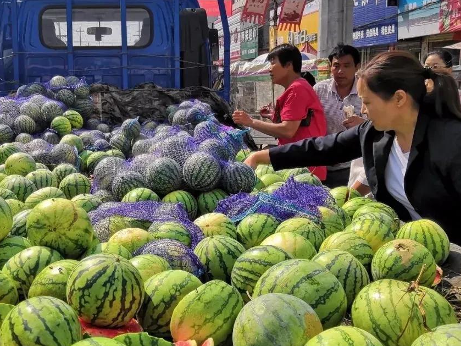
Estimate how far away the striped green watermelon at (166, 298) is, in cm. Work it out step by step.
Edge pixels: (183, 270), (144, 331)
Physical size ≈ 29.8 cm
Size in the image = √((183 − 144)² + (331 − 270)²) = 72 px
Focal length ≈ 500 px
Depth = focal length × physical size / size in the image = 500 × 29.8 / 72 = 206.9 cm
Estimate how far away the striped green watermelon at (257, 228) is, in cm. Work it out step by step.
Edge pixels: (239, 241), (271, 215)
Physical size ≈ 24.2 cm
Size in the image = √((271 − 239)² + (241 − 215)²) = 41 px
Depth = focal length × physical size / size in the image = 500 × 24.2 / 41 = 295.1 cm
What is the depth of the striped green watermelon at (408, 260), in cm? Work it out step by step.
Edge pixels: (370, 264), (436, 264)
Physical size ≈ 29.7 cm
Size in the image = 436 − 370 = 66 px
Depth = focal length × physical size / size in the image = 500 × 29.7 / 66 = 225.0 cm
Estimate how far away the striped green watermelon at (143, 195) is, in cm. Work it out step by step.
Edge pixels: (121, 200), (160, 199)
Physical size ≈ 28.1 cm
Size in the image = √((160 − 121)² + (200 − 199)²) = 39 px
Depth = focal length × physical size / size in the image = 500 × 28.1 / 39 = 360.3 cm
